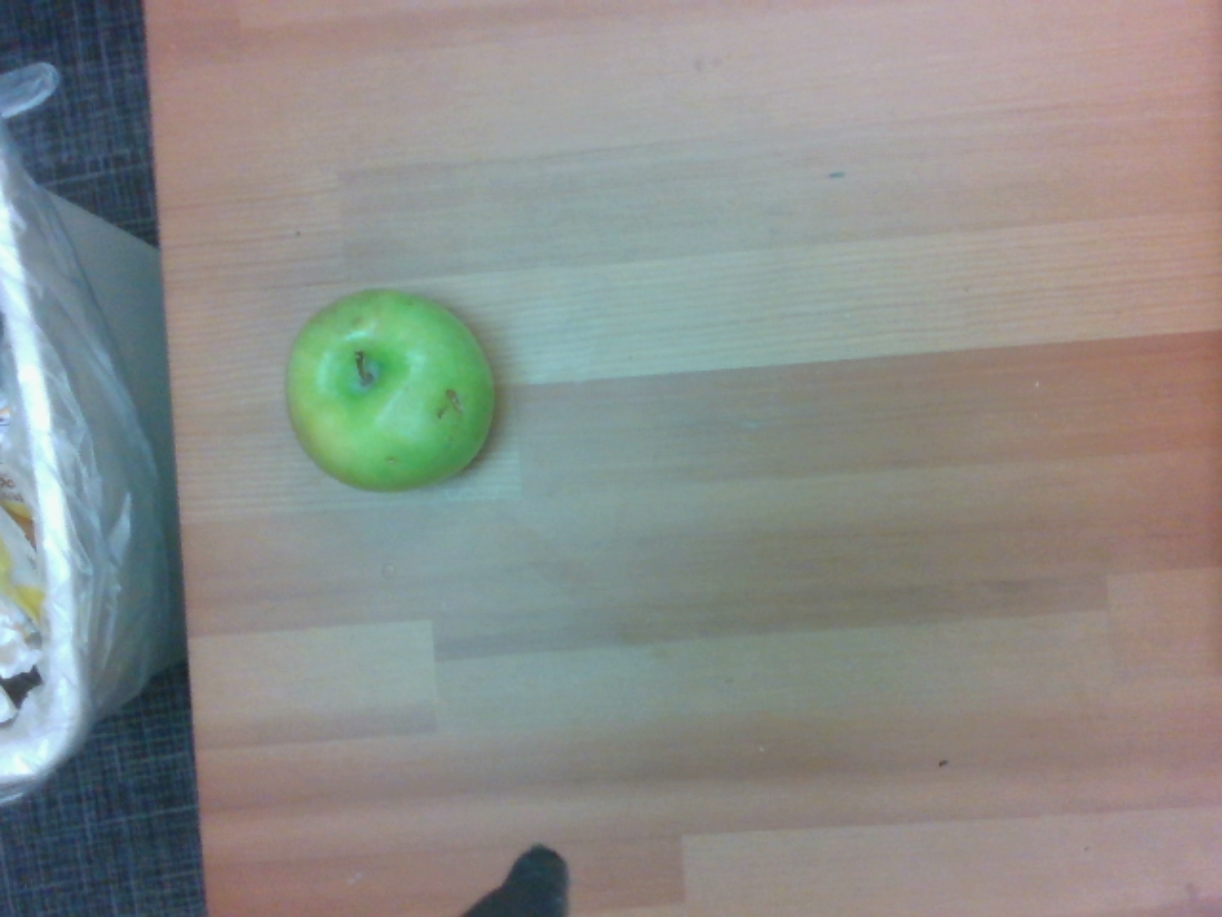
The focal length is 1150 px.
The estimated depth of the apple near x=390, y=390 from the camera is 36.1 cm.
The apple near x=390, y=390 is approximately 6.5 cm in width.
